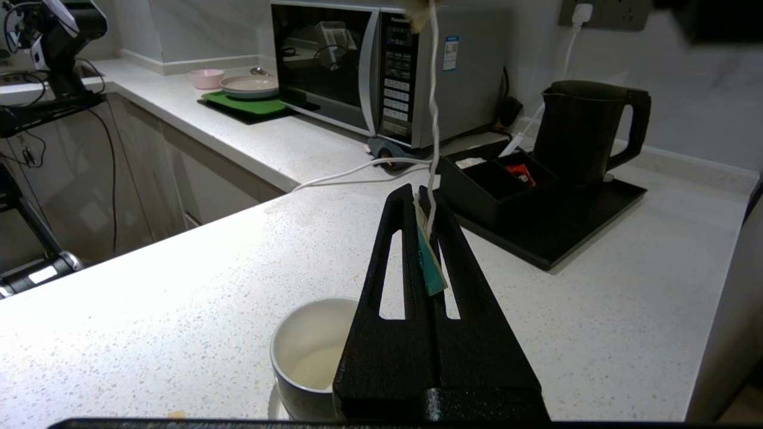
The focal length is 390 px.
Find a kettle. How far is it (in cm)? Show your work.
Position in the image: (581, 134)
Opposite edges: (583, 186), (599, 82)
Apparent span = √((599 − 583)² + (186 − 82)²) = 105 px
Actual span ≈ 16.5 cm
Depth = focal length × actual span ÷ apparent span = 390 × 16.5 ÷ 105 = 61.3 cm
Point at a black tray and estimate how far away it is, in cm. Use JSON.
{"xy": [555, 229], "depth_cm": 57.6}
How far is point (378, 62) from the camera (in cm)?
74.4
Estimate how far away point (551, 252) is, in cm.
52.5
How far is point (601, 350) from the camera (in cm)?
40.7
